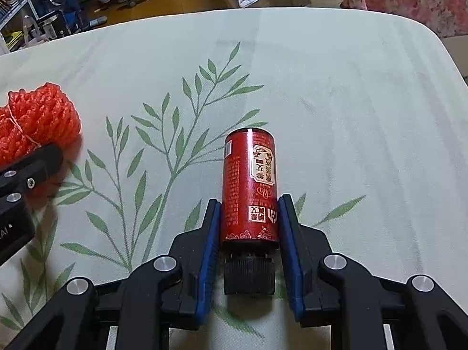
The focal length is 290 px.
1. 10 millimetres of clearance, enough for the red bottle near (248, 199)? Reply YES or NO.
NO
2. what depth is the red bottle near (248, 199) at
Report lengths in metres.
Somewhere near 0.105 metres.
